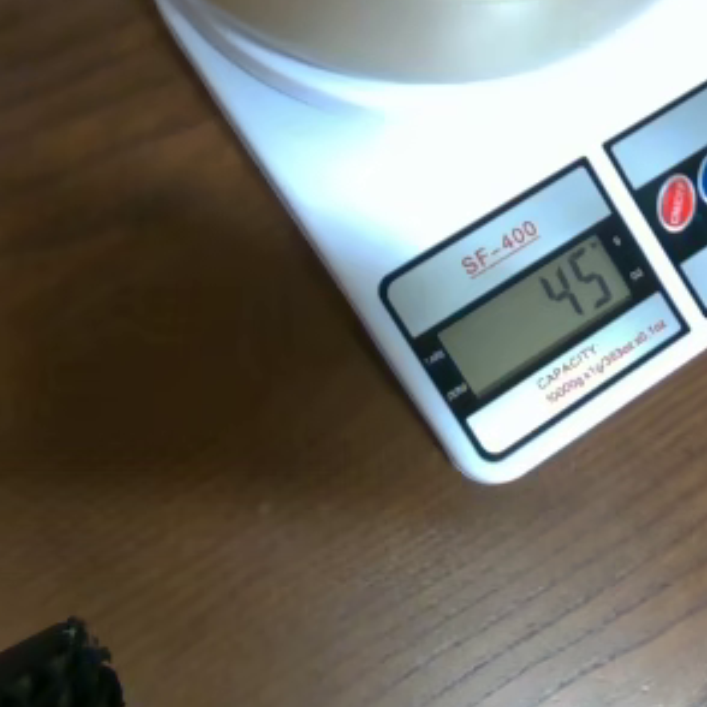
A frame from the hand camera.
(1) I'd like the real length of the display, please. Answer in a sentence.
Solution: The true length of the display, not its pixel size, is 5.1 cm.
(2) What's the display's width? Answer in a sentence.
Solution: To fit around the display, the fingers should spread 2.0 cm.
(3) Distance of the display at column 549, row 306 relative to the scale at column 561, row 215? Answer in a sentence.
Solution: The 3D distance between the scale at column 561, row 215 and the display at column 549, row 306 comes to 2.5 cm.
